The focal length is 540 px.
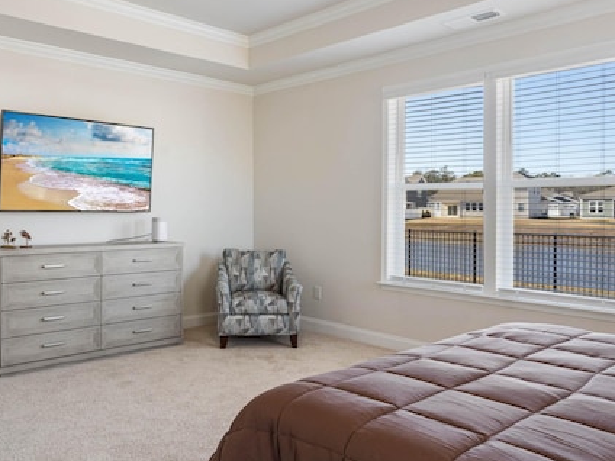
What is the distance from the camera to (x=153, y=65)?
4971 mm

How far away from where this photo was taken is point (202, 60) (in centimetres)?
478

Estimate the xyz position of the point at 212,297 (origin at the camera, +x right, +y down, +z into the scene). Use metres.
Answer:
(-1.01, 0.71, 5.72)

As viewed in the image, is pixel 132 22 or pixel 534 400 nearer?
pixel 534 400

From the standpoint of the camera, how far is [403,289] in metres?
4.80

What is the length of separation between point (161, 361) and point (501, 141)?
3.14 metres

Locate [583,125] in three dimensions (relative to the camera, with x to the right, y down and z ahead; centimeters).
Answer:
(184, -71, 389)

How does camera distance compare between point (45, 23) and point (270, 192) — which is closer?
point (45, 23)

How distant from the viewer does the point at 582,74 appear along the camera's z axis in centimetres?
390

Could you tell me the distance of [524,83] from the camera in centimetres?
417

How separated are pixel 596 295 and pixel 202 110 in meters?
3.81

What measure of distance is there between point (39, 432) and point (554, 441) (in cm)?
258

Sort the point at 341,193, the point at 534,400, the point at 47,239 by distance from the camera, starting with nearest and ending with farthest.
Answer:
the point at 534,400 → the point at 47,239 → the point at 341,193

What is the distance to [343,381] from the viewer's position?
1.87 m

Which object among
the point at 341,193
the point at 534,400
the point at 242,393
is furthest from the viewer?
the point at 341,193

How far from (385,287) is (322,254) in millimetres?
764

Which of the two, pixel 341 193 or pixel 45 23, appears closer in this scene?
pixel 45 23

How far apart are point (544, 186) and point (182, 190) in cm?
322

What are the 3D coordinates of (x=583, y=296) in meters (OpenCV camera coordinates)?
(1.85, 0.44, 3.94)

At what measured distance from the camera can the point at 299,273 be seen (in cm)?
560

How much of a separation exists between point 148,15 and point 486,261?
3332 mm

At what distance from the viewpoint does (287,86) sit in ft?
18.4

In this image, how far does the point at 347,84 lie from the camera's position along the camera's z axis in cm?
512
